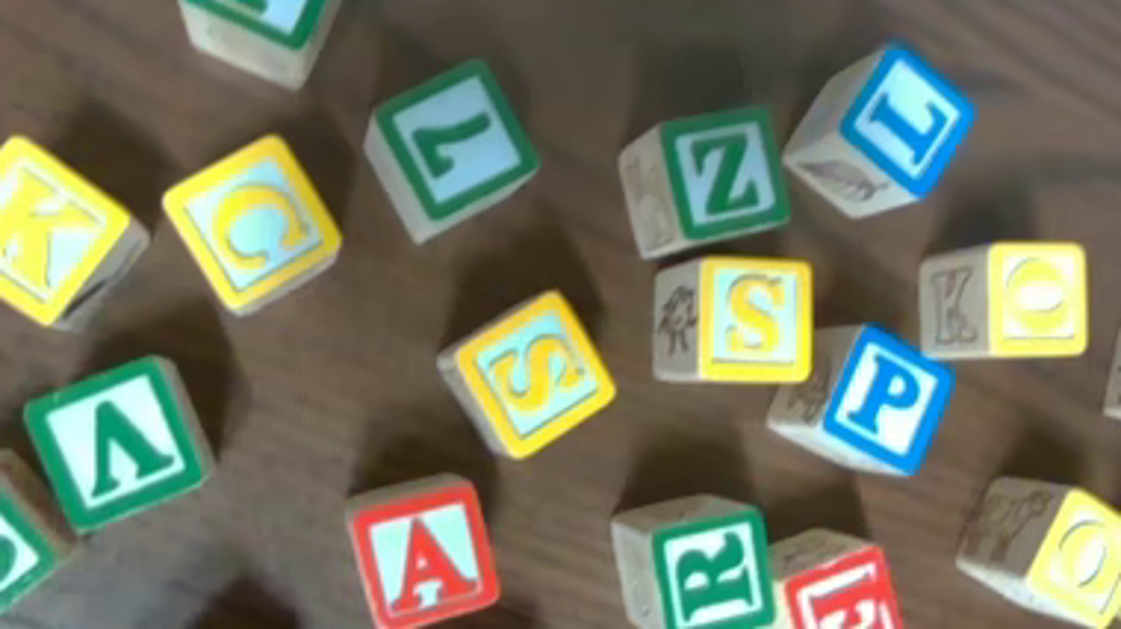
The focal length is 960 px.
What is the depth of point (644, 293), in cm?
26.2
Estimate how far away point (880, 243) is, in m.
0.276
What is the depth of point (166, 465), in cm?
20.9
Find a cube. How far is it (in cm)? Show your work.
Location: (426, 556)
Edges: (404, 482), (442, 621)
Size in the image = √((442 - 404)² + (621 - 482)²) = 144 px
Physical size ≈ 3.3 cm
Distance from the camera = focal length · physical size / size in the image = 960 · 3.3 / 144 = 22.0 cm
